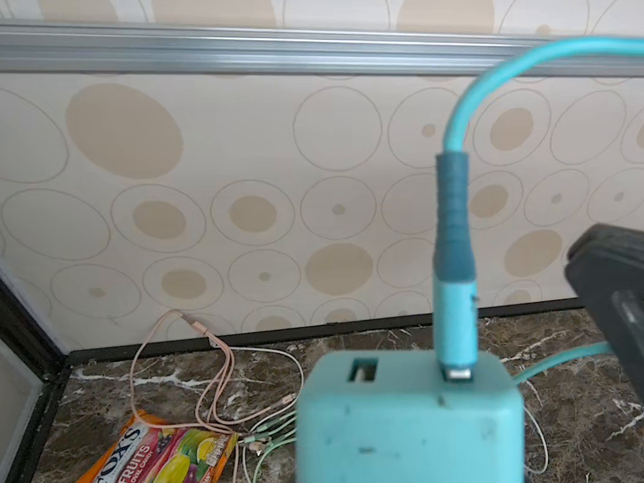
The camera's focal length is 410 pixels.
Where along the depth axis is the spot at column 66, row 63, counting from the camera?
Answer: Approximately 41.7 centimeters.
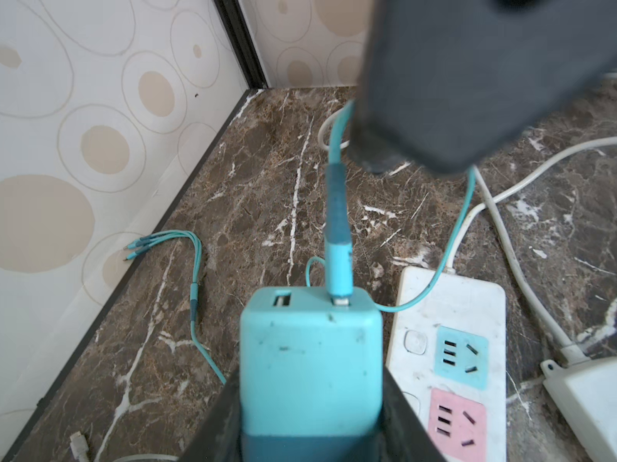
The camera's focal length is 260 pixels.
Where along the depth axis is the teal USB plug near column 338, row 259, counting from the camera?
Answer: Approximately 7.2 centimeters.
